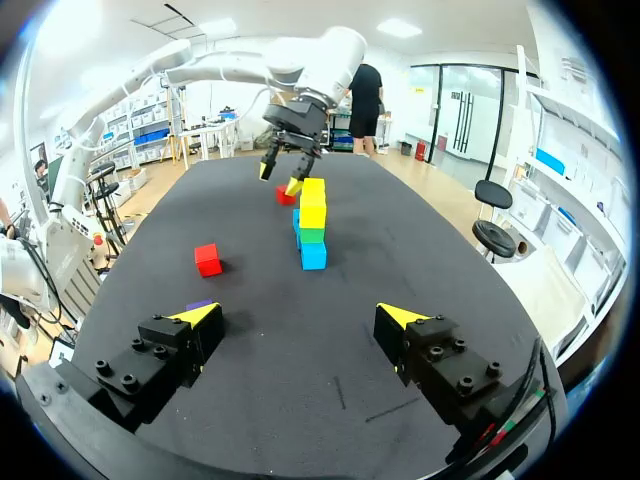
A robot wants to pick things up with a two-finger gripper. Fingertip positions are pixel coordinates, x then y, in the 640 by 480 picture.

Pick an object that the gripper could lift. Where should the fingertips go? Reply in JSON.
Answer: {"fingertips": [[192, 269], [228, 261]]}

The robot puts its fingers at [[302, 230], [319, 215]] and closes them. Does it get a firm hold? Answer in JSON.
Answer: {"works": false, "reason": "finger_hits_object"}

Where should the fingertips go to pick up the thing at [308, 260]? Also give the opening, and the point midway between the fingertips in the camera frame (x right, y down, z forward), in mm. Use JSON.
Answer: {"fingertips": [[292, 212], [330, 213]], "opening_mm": 51, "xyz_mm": [7, -27, 286]}

